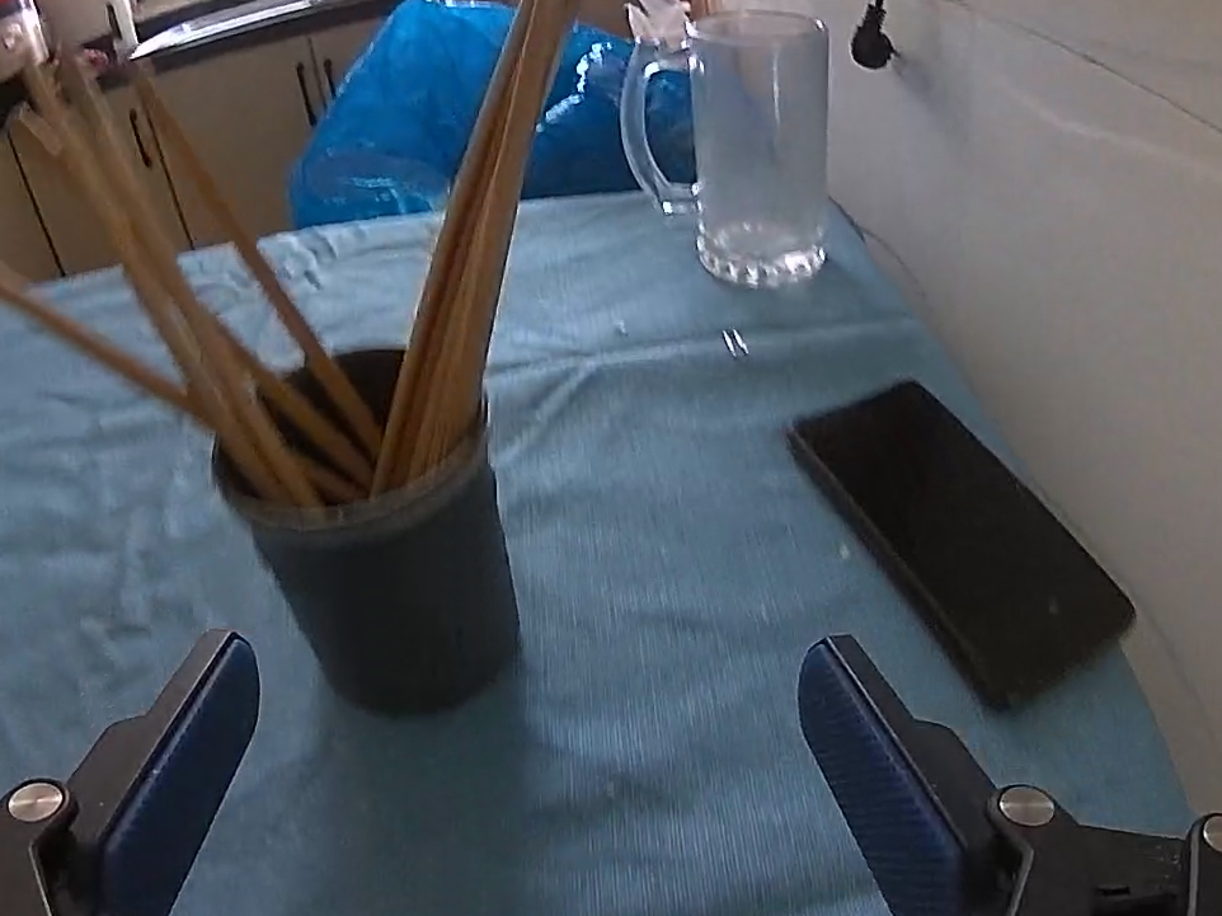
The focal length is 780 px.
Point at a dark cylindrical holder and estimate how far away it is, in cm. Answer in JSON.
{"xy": [396, 590], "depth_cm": 21.1}
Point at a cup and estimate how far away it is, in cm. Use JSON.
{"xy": [756, 67], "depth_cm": 36.5}
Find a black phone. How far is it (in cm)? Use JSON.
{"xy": [988, 567], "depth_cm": 25.3}
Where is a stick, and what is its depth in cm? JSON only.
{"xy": [361, 412], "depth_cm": 24.8}
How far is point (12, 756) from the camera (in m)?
0.242
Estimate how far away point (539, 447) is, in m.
0.351
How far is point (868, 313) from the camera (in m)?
0.401
